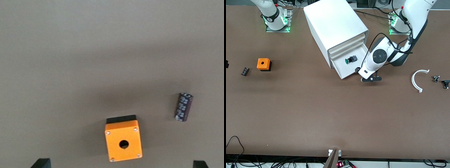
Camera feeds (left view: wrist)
[INFO] the cylinder seen at [183, 106] side relative to gripper (left/right): right
[INFO] the cube seen at [123, 140] left-right relation to gripper: left
[INFO] viewer distance to the cylinder seen at [183, 106] (cm): 55.4
